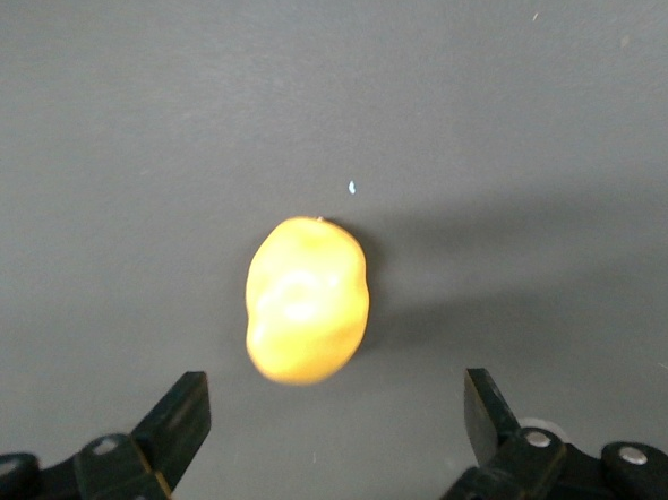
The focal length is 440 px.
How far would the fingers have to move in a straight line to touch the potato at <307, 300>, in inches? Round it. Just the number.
3
